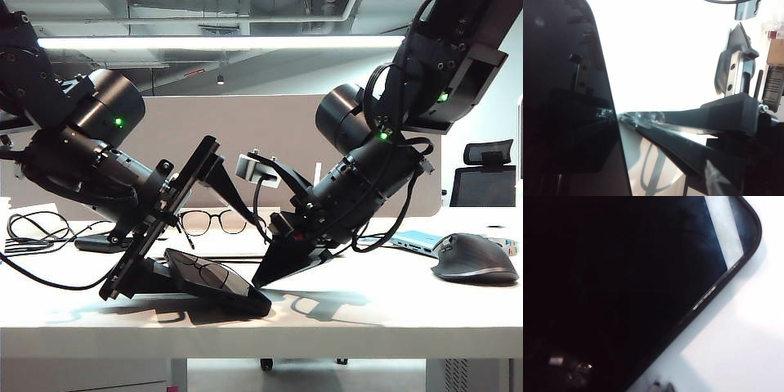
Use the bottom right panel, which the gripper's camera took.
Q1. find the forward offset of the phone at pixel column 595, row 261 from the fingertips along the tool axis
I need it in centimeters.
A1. ~4.3 centimeters

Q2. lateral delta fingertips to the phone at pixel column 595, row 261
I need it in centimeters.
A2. 3.1 centimeters to the left

